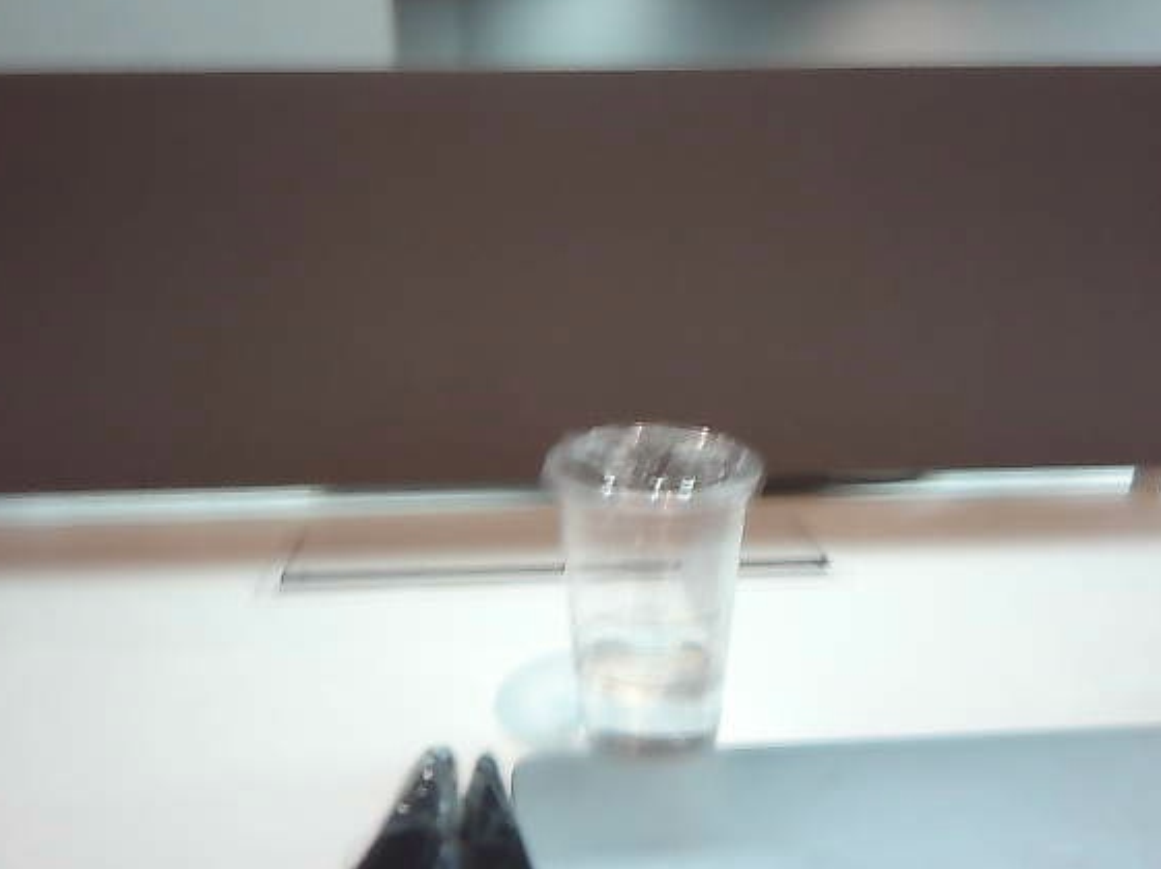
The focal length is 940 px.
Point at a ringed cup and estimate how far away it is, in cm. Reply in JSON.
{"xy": [650, 586], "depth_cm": 39.1}
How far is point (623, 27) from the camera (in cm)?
522.9
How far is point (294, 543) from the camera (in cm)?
68.8
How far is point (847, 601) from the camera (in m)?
0.592
